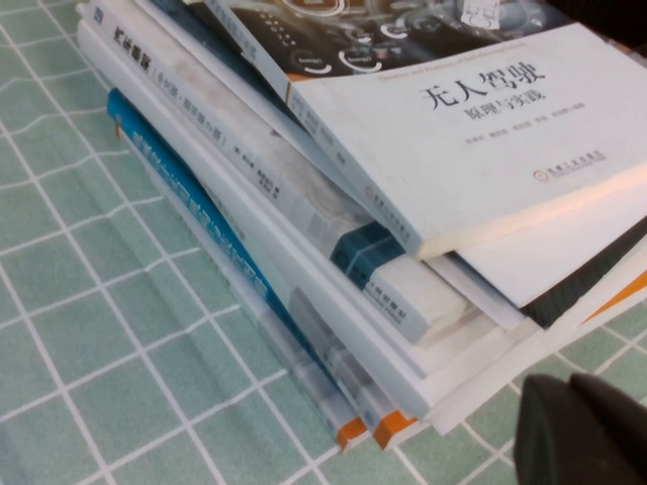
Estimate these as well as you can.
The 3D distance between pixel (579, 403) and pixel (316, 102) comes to 17.4 centimetres.
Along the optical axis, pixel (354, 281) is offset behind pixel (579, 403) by 12.2 centimetres.
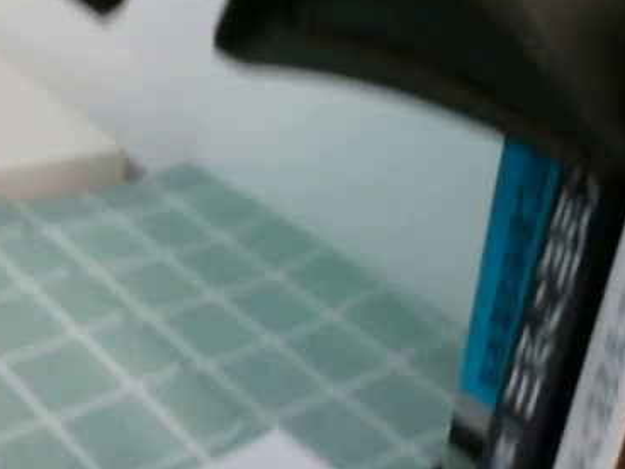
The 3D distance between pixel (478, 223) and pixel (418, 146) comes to 5.1 centimetres.
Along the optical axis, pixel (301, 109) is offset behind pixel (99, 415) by 15.1 centimetres.
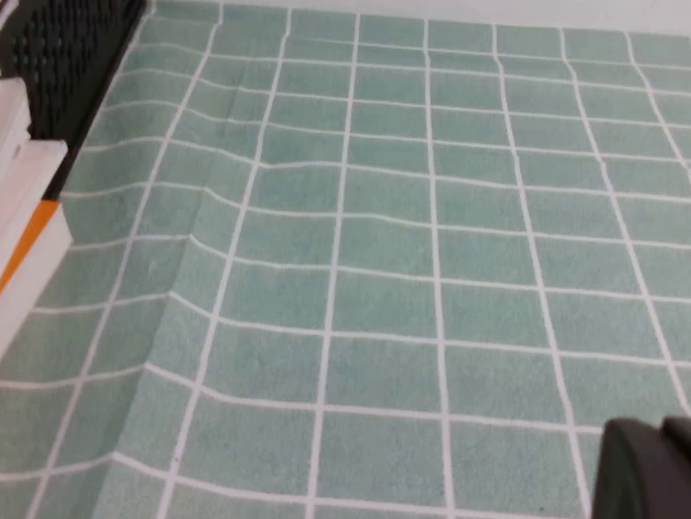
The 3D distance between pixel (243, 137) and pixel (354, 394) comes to 16.9 centimetres.
